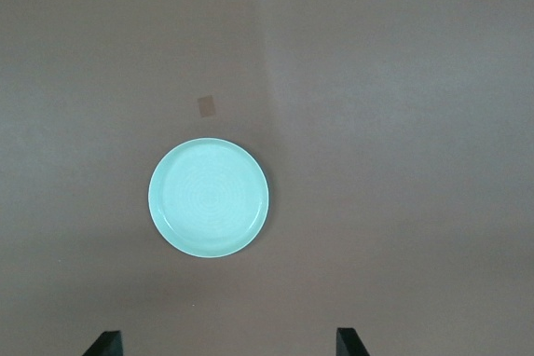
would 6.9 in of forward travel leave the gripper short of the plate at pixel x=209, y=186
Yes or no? yes
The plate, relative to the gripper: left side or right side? left
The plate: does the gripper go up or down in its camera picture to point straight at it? up
